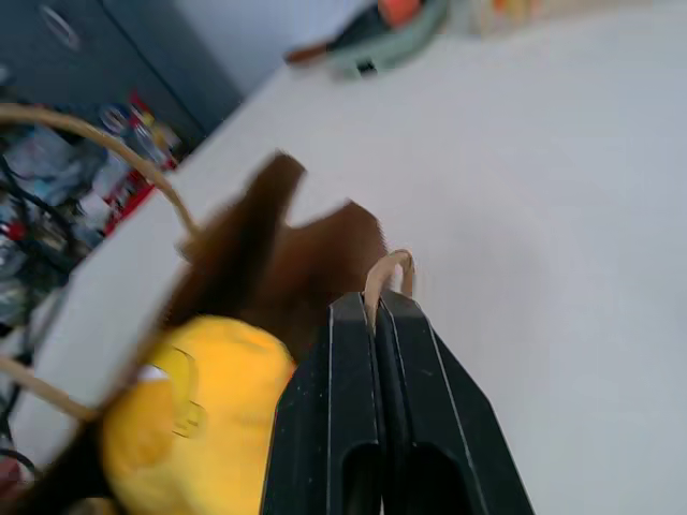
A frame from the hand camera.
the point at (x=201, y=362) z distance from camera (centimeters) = 17.6
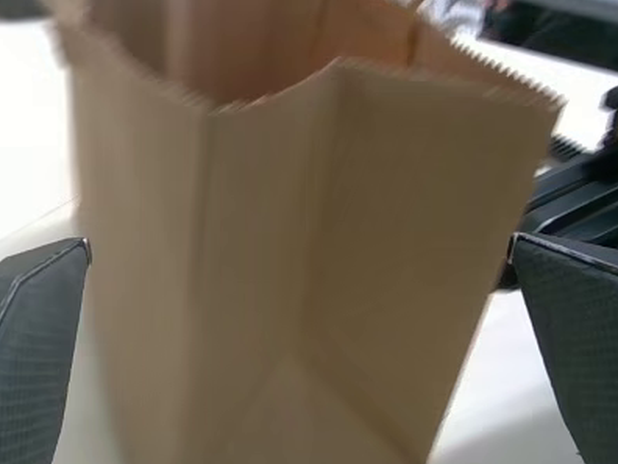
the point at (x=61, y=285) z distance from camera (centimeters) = 8.6
